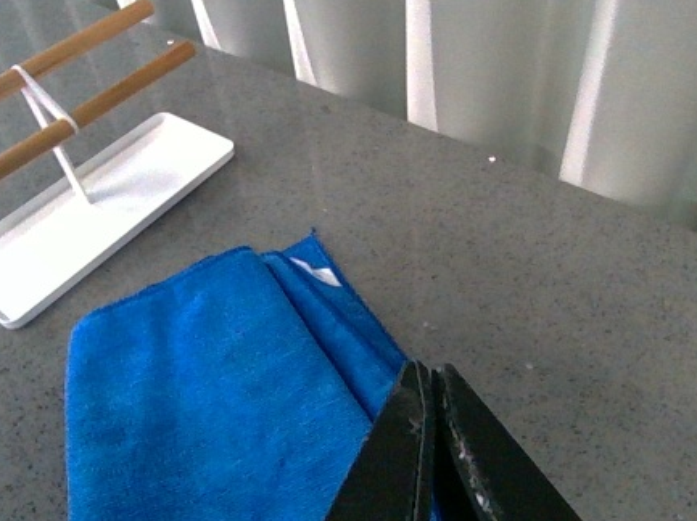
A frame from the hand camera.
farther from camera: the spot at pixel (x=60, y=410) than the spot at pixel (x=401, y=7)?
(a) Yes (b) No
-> (b)
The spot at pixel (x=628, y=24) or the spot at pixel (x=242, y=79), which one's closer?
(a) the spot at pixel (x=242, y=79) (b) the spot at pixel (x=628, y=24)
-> (b)
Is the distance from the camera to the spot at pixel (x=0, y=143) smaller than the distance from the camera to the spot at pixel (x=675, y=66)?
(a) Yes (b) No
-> (b)
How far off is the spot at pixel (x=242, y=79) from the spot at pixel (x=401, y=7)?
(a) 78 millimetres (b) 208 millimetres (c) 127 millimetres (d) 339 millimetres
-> (b)
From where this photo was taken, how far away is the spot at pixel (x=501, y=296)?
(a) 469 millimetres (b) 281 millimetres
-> (a)
